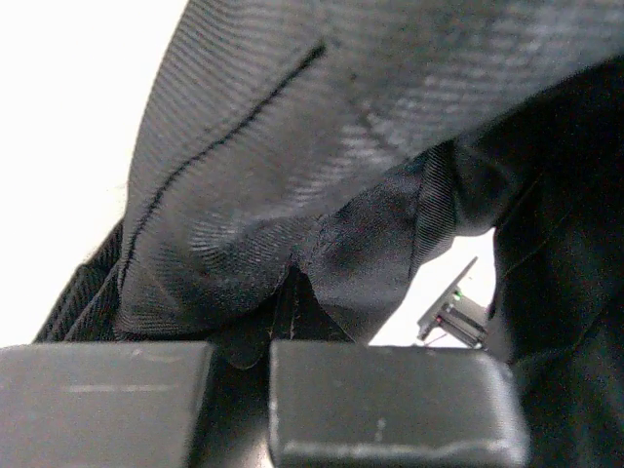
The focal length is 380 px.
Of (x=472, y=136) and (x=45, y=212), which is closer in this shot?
(x=45, y=212)

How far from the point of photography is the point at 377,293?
165 millimetres

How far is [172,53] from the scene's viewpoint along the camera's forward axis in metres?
0.067

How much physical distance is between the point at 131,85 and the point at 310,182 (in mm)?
37

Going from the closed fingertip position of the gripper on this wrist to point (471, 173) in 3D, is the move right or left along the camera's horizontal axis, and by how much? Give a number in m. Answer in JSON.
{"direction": "right", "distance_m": 0.070}

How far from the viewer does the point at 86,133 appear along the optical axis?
0.219ft

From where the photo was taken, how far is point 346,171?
0.063 metres

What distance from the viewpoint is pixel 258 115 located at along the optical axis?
60mm

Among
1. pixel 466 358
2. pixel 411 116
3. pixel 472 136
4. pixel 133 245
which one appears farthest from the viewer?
pixel 472 136

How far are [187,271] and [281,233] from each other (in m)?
0.022

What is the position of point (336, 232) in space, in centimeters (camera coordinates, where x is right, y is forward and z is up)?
(1.2, 14.2, 0.2)

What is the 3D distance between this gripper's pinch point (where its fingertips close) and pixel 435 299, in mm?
413

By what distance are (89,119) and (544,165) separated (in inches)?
5.98

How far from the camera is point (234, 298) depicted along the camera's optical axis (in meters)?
0.095

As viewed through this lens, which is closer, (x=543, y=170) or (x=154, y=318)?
(x=154, y=318)

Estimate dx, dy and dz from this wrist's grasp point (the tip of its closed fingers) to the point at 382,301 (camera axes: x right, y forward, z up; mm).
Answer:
(40, 19, -11)

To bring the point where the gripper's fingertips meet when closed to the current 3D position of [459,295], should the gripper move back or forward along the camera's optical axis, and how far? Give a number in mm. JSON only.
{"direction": "forward", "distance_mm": 377}

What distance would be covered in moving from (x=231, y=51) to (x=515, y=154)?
12.3cm

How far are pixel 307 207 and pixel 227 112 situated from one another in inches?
0.87

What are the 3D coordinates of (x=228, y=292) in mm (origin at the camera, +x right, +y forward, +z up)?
(-18, 93, -13)

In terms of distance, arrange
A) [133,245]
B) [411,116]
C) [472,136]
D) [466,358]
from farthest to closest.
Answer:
[472,136], [133,245], [411,116], [466,358]

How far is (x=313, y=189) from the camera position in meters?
0.067

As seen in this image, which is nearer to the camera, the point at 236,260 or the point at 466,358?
the point at 466,358

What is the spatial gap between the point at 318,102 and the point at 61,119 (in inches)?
1.69

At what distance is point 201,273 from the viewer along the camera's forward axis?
0.279ft

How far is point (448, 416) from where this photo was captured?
3.0cm

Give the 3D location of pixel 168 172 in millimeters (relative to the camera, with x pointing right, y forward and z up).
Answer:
(-25, 70, 12)
